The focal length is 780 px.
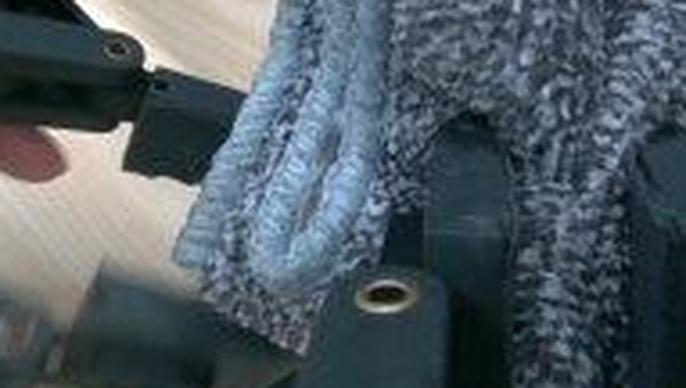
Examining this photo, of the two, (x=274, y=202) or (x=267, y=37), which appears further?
(x=267, y=37)

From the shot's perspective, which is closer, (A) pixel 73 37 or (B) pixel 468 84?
(B) pixel 468 84

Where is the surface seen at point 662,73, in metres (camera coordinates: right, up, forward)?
(0.039, 0.015, 0.090)

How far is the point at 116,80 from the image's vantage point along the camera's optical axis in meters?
0.15

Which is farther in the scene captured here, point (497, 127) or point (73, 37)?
point (73, 37)

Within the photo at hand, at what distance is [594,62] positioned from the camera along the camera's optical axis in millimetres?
87

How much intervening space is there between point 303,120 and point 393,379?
4.8cm

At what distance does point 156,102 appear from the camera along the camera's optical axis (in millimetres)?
152

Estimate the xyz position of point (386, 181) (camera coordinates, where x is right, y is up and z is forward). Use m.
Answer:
(0.006, 0.002, 0.095)

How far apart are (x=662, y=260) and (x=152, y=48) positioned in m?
0.23

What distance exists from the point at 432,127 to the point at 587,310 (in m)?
0.03

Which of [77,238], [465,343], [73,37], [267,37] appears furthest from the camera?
[267,37]

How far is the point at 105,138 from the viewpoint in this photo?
10.12 inches

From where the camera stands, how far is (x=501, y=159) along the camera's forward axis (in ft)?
0.28

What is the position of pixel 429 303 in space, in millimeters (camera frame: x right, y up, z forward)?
(8, -10, 69)

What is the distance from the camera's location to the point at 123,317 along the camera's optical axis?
10.4cm

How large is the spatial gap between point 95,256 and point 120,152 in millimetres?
34

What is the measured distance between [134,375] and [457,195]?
5.8 cm

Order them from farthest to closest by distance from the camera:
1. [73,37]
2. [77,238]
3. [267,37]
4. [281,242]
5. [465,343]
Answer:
1. [267,37]
2. [77,238]
3. [73,37]
4. [281,242]
5. [465,343]

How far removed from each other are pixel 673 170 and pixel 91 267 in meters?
0.19

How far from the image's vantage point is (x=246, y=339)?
11.1 centimetres

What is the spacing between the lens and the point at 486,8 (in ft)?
0.28

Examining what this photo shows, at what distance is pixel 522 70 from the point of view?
0.283ft
